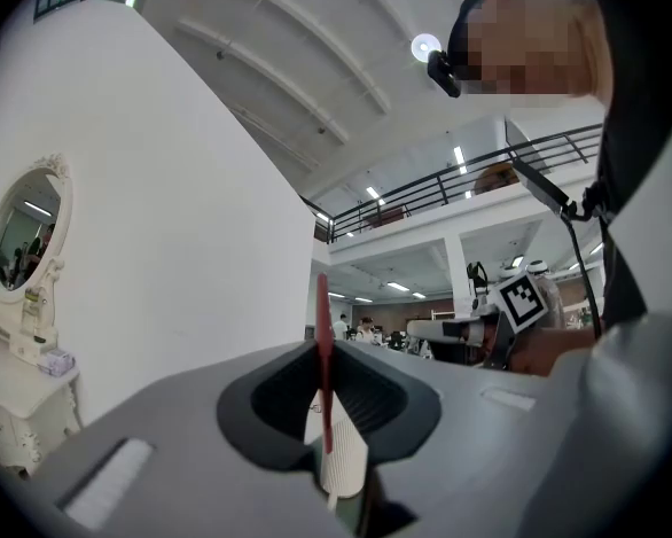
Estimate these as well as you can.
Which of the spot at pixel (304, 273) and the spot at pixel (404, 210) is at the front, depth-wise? the spot at pixel (304, 273)
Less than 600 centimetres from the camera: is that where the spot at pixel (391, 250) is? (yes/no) yes
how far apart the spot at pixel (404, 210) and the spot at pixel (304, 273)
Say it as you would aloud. two hundred eighty-three centimetres
